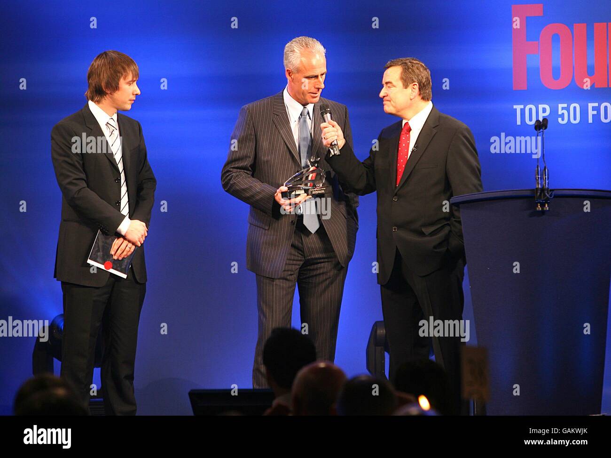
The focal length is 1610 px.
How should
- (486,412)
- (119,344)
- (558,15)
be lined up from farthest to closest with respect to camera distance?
(558,15) > (119,344) > (486,412)

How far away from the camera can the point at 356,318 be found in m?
10.5

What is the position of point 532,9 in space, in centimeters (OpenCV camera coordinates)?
(136, -131, 962)

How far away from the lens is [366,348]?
977 centimetres

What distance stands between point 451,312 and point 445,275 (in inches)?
7.3

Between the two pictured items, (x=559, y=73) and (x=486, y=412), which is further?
(x=559, y=73)

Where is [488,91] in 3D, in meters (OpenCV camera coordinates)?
(1.15, -0.86, 10.05)

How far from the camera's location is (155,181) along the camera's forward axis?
8570mm

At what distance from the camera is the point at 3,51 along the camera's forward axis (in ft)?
33.3

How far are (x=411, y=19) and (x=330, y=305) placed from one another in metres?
2.36

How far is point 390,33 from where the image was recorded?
10.0 m

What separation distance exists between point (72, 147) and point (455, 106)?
2959 mm

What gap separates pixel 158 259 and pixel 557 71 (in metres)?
2.91

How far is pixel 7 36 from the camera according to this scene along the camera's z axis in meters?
10.2

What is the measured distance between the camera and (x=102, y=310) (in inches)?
321

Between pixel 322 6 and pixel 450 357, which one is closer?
pixel 450 357

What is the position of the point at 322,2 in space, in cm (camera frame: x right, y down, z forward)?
(10, -142, 1006)

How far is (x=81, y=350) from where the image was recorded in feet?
26.4

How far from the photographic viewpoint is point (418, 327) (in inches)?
317

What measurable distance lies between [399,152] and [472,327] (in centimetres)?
248

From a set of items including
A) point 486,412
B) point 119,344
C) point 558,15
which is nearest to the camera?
point 486,412

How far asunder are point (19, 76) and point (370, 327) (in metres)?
2.79

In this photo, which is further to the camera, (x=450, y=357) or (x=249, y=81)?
(x=249, y=81)
